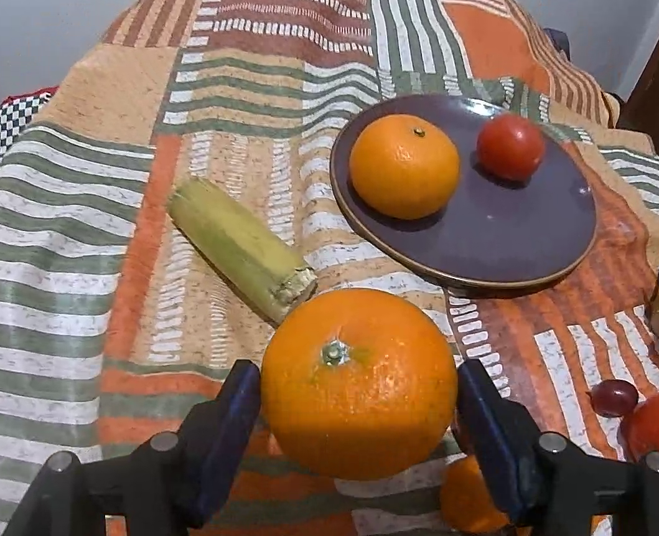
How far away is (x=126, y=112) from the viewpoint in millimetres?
266

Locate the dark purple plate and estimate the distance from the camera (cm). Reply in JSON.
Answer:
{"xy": [520, 239], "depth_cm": 22.3}

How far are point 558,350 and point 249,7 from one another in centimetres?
40.7

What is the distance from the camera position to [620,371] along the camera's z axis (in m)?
0.164

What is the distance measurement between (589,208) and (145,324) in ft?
0.971

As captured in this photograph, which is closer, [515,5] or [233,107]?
[233,107]

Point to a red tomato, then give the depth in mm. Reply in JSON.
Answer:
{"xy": [510, 145], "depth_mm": 233}

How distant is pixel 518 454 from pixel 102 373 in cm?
17.9

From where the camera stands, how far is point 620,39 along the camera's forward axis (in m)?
1.288

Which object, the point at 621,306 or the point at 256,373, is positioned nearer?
the point at 256,373

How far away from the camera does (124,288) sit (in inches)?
7.68

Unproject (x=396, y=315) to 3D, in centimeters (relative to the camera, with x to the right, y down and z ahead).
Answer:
(2.0, 1.4, 11.2)

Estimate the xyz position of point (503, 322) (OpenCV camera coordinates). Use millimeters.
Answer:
(92, 29, 188)

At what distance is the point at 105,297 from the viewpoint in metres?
0.190

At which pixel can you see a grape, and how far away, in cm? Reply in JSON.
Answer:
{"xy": [615, 396], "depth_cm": 14.7}

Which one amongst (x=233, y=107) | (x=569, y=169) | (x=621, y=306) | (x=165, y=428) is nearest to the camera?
(x=165, y=428)

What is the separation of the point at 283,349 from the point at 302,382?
0.54 inches

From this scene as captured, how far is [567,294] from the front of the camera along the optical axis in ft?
0.652

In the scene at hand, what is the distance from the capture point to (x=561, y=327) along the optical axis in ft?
0.594

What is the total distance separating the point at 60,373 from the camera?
164 millimetres
